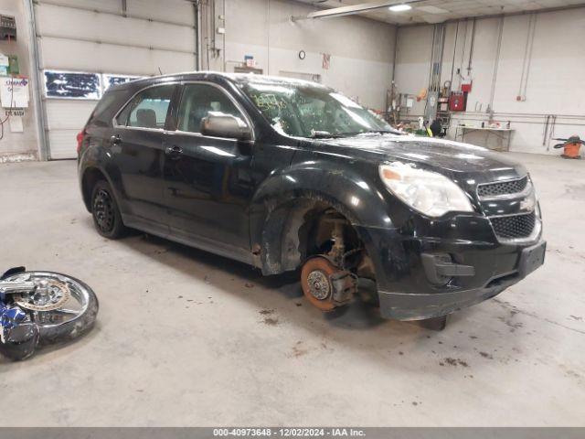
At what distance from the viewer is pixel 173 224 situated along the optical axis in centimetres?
326

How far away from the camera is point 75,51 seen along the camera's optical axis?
9.06m

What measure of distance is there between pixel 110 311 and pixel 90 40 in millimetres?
8433

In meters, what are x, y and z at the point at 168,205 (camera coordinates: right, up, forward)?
(-0.92, 0.10, 3.23)

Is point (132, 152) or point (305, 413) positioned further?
point (132, 152)

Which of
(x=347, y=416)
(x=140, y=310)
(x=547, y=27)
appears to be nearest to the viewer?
(x=347, y=416)

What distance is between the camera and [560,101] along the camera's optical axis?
1230cm

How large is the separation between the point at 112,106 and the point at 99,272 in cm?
146

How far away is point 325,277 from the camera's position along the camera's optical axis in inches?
96.9

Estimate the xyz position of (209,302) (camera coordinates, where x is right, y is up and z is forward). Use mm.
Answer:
(-534, -534, 2816)

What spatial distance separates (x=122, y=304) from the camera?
277 centimetres

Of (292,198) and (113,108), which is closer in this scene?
(292,198)

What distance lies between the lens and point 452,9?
41.2ft

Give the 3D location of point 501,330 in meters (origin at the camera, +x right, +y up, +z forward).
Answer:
(1.23, -0.65, 2.56)

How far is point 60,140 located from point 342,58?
8.89m

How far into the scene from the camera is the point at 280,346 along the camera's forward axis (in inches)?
91.3

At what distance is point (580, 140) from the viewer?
11406mm

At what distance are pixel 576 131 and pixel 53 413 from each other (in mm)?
14061

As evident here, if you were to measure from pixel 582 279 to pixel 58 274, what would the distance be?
12.2 ft

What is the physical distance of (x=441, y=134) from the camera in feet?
43.3

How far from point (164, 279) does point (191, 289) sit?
0.29m

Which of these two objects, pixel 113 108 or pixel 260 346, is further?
pixel 113 108

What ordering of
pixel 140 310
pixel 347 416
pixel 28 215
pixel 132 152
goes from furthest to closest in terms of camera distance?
1. pixel 28 215
2. pixel 132 152
3. pixel 140 310
4. pixel 347 416
